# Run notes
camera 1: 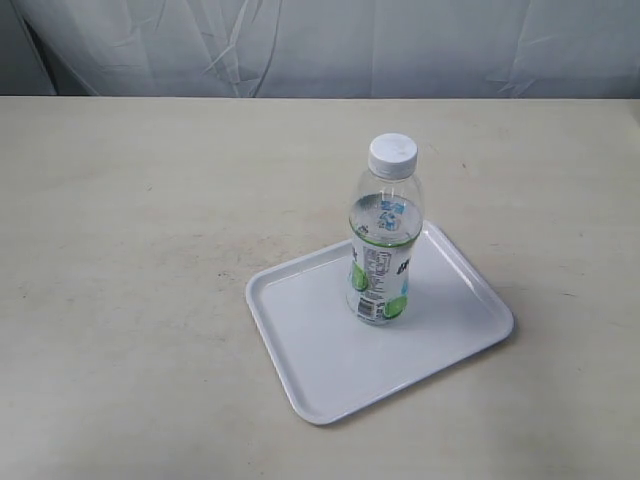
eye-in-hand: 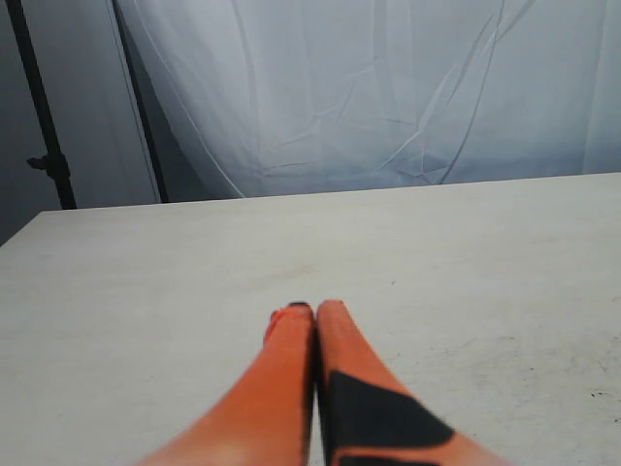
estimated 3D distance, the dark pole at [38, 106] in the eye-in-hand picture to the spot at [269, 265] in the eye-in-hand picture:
47.1 centimetres
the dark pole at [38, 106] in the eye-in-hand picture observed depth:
74.3 centimetres
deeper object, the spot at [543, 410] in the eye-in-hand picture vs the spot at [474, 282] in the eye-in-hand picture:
the spot at [474, 282] in the eye-in-hand picture
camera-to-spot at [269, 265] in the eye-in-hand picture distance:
55.9 centimetres
